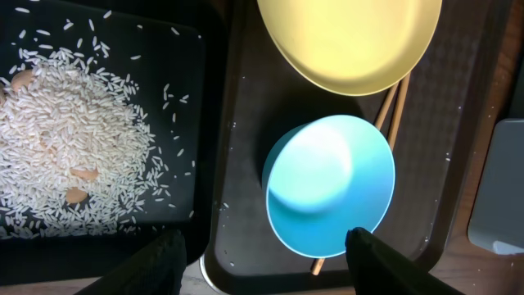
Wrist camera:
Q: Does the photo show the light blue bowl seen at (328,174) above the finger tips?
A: Yes
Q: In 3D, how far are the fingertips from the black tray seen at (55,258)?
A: 17.4 cm
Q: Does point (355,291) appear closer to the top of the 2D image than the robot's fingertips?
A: No
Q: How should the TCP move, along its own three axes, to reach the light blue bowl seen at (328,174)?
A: Right by 6.4 cm, down by 6.7 cm, forward by 15.3 cm
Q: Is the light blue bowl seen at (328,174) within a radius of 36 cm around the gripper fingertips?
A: Yes
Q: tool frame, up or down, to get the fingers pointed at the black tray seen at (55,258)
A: Down
